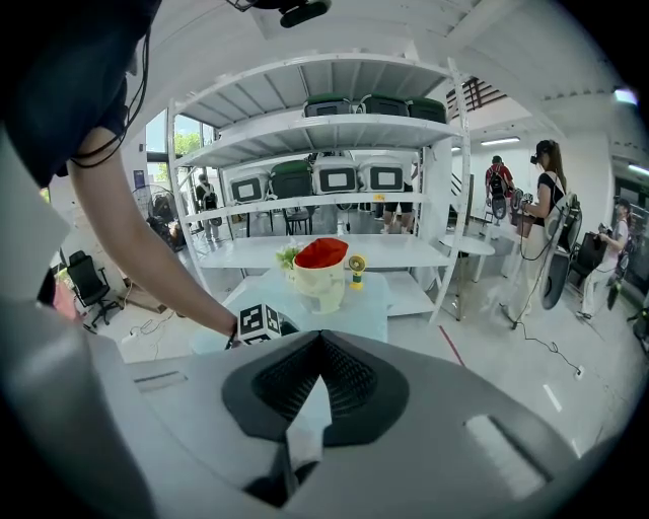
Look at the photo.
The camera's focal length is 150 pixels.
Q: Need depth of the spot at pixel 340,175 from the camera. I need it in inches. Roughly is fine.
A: 36 in
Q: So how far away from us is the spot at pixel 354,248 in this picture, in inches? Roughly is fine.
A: 45 in
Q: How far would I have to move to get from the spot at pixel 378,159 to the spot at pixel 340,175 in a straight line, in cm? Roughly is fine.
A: 27 cm
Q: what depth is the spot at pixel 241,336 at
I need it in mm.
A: 250 mm
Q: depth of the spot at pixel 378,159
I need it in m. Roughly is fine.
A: 0.84 m
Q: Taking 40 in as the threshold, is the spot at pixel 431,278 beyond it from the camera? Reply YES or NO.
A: YES
